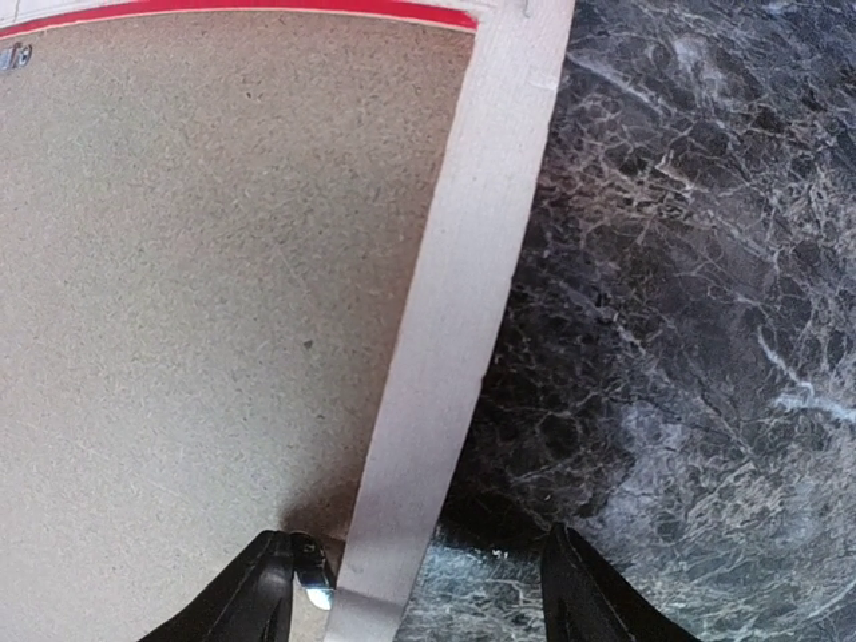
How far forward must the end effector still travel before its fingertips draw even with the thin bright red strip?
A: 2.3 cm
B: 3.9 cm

B

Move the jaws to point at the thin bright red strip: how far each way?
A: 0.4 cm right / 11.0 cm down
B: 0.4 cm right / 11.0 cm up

B

